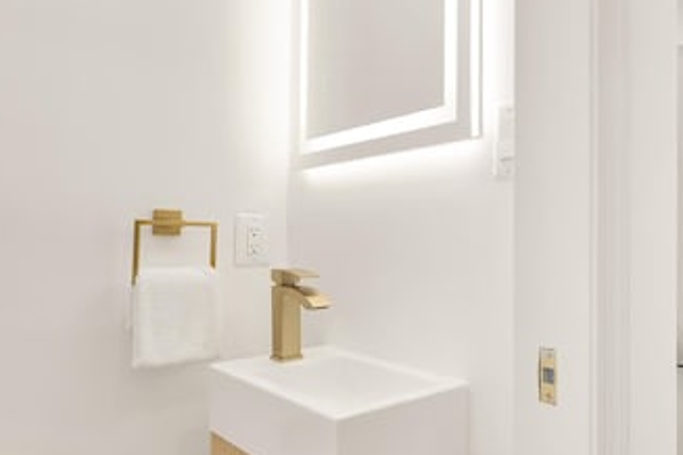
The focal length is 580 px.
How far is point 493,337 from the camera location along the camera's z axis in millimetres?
1086

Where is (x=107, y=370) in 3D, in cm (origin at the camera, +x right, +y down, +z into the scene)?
(-52, 33, 147)

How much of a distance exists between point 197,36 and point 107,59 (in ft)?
0.75

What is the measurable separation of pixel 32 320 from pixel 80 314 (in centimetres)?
9

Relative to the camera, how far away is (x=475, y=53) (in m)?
1.14

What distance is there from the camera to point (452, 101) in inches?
46.4

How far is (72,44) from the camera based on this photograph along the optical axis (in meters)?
1.43

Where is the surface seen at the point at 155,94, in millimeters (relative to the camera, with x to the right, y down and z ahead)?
(-428, -319, 1529)

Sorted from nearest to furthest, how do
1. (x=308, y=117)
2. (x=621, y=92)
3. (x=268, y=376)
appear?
1. (x=621, y=92)
2. (x=268, y=376)
3. (x=308, y=117)

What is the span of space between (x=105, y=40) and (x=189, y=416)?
0.92 m

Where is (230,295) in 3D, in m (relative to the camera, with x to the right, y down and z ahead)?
(-0.28, 0.18, 1.64)

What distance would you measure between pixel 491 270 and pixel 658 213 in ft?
1.22

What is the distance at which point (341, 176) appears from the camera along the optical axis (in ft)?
5.02

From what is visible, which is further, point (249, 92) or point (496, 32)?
point (249, 92)

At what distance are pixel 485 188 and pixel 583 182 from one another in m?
0.37

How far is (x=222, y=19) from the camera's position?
1.63m

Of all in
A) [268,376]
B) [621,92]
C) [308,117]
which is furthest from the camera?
[308,117]

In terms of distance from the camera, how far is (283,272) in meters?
1.41

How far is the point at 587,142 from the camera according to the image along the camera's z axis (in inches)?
29.5

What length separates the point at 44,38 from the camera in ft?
4.60

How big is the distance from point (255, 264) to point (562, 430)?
3.48ft

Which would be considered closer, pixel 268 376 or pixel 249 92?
pixel 268 376

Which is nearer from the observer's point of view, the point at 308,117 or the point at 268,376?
the point at 268,376
